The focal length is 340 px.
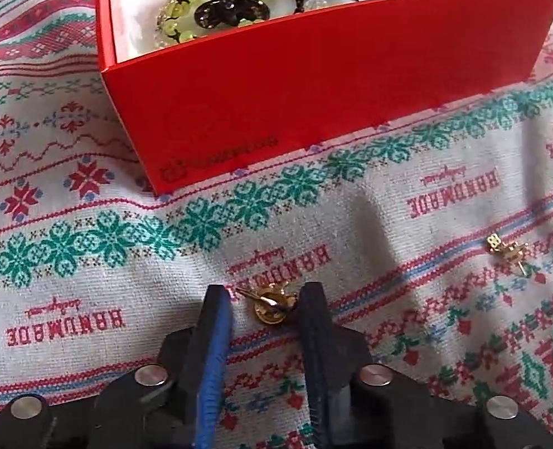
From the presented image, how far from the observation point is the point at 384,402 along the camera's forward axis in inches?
2.85

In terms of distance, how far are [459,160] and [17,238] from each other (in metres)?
0.161

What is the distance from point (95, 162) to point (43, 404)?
94 mm

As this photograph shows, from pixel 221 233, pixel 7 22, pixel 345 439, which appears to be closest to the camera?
pixel 345 439

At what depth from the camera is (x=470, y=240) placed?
0.128 meters

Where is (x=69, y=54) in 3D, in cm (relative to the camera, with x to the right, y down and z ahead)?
(-10.2, -8.2, 17.0)

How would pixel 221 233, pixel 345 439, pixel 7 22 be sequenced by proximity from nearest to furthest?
pixel 345 439 → pixel 221 233 → pixel 7 22

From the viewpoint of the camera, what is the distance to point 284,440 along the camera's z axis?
0.332 feet

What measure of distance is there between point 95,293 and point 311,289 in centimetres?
6.6

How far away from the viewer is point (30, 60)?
6.54 inches

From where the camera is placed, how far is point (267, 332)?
12.0cm

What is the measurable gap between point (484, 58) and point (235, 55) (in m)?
0.104

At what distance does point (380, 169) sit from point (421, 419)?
89 millimetres

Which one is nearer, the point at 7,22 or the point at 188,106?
the point at 188,106

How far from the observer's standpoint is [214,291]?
113 millimetres

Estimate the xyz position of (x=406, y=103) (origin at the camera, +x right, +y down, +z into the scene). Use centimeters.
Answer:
(5.0, -4.6, 14.7)

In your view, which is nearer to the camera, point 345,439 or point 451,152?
point 345,439

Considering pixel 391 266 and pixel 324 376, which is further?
pixel 391 266

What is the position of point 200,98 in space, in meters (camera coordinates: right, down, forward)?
(-0.022, -0.036, 0.113)

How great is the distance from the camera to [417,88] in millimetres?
142

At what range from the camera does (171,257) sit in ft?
0.425

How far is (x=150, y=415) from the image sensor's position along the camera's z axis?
0.071m
